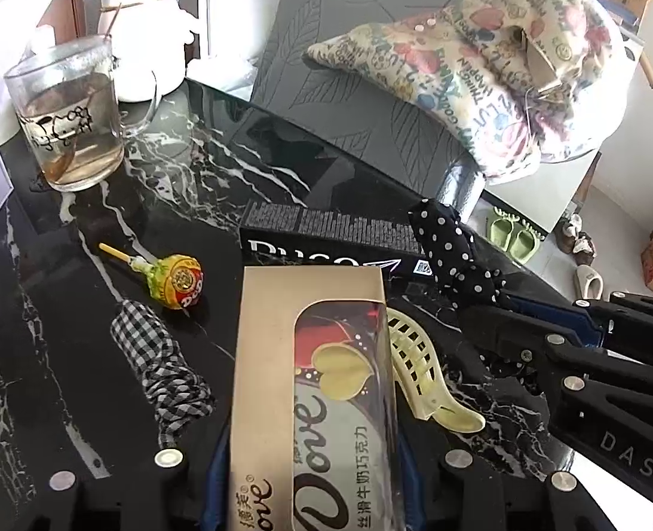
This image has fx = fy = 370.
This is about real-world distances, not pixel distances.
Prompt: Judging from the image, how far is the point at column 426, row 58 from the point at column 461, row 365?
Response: The distance is about 29.8 centimetres.

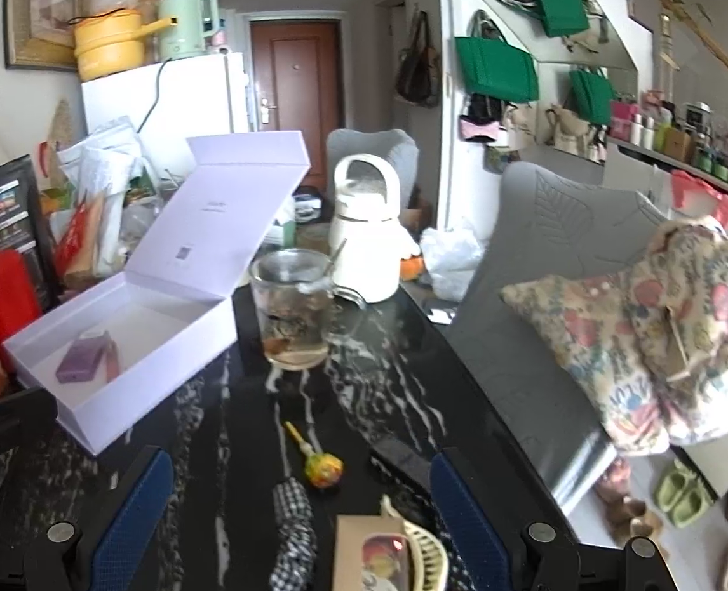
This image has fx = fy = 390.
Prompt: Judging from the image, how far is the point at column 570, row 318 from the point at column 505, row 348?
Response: The distance is about 18.4 centimetres.

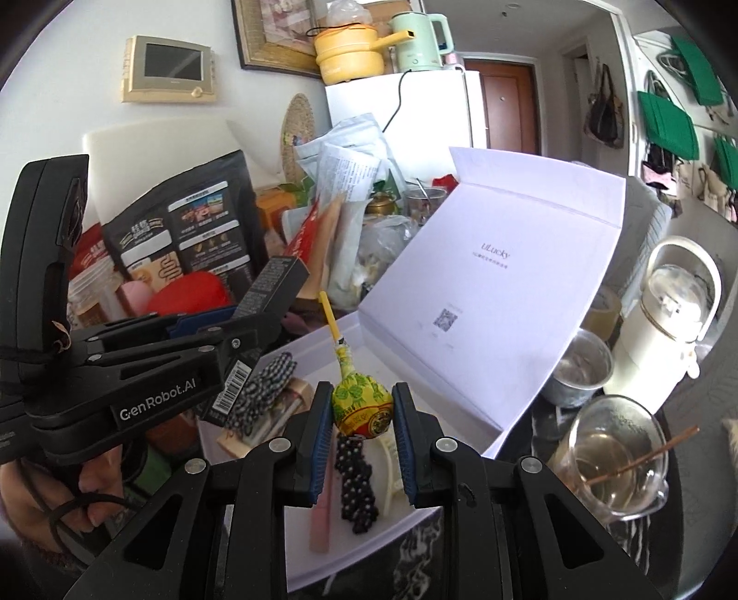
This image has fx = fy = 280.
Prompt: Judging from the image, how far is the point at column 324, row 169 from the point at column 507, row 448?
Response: The distance is about 52.6 centimetres.

